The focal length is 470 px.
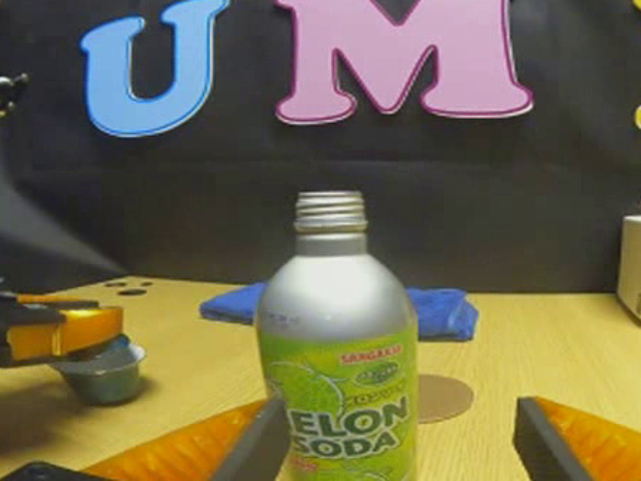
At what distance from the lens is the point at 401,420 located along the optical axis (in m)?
0.185

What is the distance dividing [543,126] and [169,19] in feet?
2.208

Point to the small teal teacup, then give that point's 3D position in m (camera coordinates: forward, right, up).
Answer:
(104,377), at (0.312, -0.176, -0.120)

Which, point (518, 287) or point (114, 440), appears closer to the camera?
point (114, 440)

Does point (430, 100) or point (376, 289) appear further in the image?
point (430, 100)

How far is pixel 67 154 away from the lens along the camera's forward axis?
83.0 cm

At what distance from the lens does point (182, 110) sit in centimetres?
72.7

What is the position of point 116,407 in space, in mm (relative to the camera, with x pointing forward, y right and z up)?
(329, -180, -156)

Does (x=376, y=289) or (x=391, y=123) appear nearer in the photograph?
(x=376, y=289)

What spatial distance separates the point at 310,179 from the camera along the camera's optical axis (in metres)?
0.700

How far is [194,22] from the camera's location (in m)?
0.681

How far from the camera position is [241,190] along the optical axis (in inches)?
29.09

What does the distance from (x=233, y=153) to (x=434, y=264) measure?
0.386 meters

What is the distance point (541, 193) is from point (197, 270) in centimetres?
60.7

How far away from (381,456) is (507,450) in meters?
0.118

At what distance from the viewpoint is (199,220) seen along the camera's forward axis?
0.776 metres

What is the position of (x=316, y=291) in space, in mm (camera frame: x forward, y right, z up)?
(177, -2, -23)

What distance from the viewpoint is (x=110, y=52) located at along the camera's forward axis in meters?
0.745
